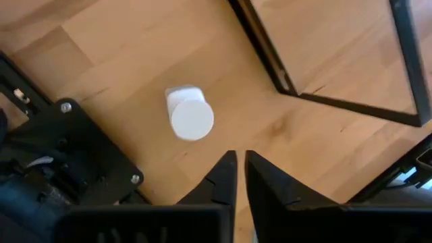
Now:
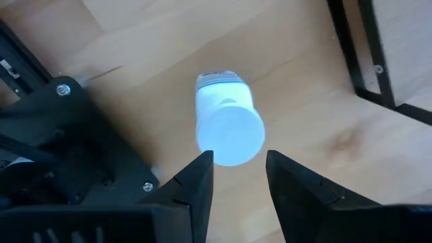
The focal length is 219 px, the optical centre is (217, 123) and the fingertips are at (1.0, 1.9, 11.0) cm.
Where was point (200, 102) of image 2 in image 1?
[170, 103]
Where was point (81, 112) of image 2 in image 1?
[80, 124]
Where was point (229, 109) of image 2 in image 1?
[191, 103]
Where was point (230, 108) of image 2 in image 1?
[192, 102]
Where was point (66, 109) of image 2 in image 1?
[68, 123]
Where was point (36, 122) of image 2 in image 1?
[44, 135]
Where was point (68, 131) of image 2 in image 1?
[70, 140]
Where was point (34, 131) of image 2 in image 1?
[42, 142]
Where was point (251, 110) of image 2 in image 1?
[205, 103]
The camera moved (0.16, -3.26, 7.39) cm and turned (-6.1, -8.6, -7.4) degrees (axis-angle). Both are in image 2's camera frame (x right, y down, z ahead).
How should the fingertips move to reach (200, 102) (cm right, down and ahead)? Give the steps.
In image 1: (170, 103)
Lens distortion: small
Corrected for the turn = (170, 103) rotated by (6.1, 8.6, 7.4) degrees = (207, 76)
Disparity in y = 76 − 102 = -26 px
Pixels from centre = 76 − 123 = -47 px
Depth = (focal length × move down − pixels from centre × move ahead) ÷ disparity = (219 × (-3.26) − (-47) × 7.39) ÷ (-26) = (-713.94 − (-347.33)) ÷ (-26) = -366.61 ÷ (-26) = 14.1 cm
Right of the camera = (x − centre x) × depth ÷ focal length = (200 − 217) × 14.1 ÷ 219 = -1.1 cm
Down from the camera = (y − centre y) × depth ÷ focal length = (102 − 123) × 14.1 ÷ 219 = -1.4 cm
Offset = (right, down, depth) − fingertips = (-1.1, -1.4, 14.1) − (1.0, 1.9, 11.0) = (-2.1, -3.3, 3.1) cm
Would closing now pinch that exact spot? no
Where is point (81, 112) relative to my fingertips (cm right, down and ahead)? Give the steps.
In image 1: (80, 124)
Lens distortion: small
Corrected for the turn = (80, 124) rotated by (6.1, 8.6, 7.4) degrees = (123, 87)
Disparity in x = 123 − 81 = 42 px
Pixels from centre = 123 − 217 = -94 px
Depth = (focal length × move right − pixels from centre × move ahead) ÷ disparity = (219 × 0.16 − (-94) × 7.39) ÷ 42 = (35.04 − (-694.66)) ÷ 42 = 729.7 ÷ 42 = 17.4 cm
Right of the camera ≈ -11.0 cm
Down from the camera ≈ -0.9 cm
Offset = (right, down, depth) − fingertips = (-11.0, -0.9, 17.4) − (1.0, 1.9, 11.0) = (-12.0, -2.8, 6.4) cm
Would closing now pinch that exact spot? no
